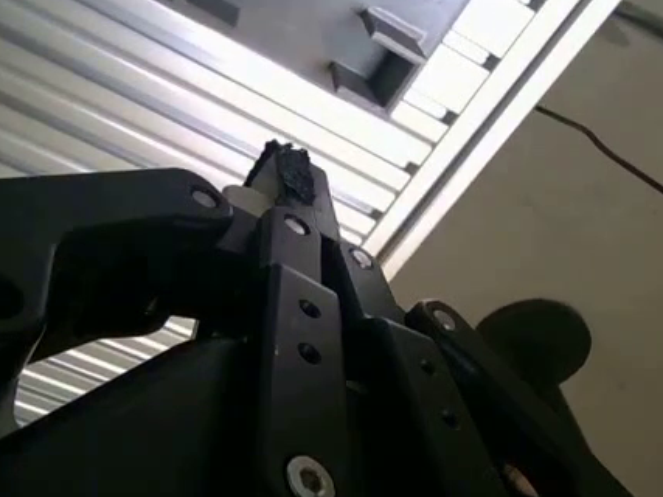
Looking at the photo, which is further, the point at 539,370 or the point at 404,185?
the point at 539,370

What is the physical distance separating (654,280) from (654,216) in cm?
19.7

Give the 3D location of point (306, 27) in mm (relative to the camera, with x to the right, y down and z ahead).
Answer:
(-14, -122, 330)

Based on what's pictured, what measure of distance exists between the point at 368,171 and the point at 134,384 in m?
0.332

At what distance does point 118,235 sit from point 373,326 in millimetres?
42

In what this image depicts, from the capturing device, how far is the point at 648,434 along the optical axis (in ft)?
6.324

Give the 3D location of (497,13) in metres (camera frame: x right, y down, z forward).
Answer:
(0.092, -0.131, 0.342)

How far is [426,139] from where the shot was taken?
38.6cm

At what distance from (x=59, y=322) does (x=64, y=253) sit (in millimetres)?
12

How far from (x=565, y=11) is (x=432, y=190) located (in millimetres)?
131

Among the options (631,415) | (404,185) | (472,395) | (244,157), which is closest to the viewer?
(472,395)

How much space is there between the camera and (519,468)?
0.099m

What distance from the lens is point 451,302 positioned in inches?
61.39

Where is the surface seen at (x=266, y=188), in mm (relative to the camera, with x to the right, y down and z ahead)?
(-15, -14, 144)

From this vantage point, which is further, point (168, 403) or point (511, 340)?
point (511, 340)

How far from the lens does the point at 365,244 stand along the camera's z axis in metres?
0.427

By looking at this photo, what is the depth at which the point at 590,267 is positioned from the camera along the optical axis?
60.29 inches

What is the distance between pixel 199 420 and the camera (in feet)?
0.240

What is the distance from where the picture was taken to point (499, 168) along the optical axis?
1339 millimetres

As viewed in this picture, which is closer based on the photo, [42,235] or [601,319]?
[42,235]

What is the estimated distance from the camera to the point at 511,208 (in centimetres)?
140.7

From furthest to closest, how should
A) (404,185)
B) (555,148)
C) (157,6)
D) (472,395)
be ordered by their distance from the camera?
(555,148) > (404,185) > (157,6) > (472,395)

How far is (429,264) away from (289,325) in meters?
1.415
